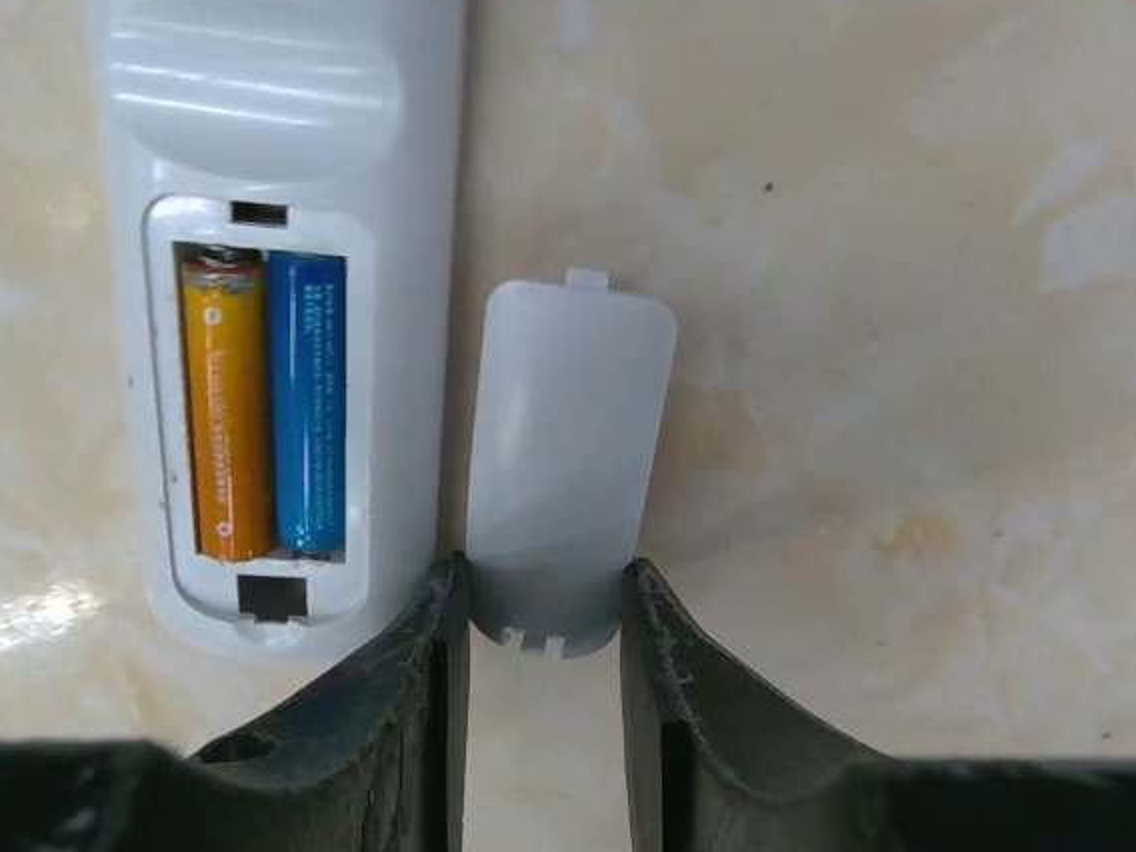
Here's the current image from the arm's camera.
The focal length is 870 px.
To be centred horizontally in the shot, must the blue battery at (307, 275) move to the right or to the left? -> right
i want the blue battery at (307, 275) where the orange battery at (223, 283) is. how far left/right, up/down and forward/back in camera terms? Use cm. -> left 1.0, down 0.1, back 0.1
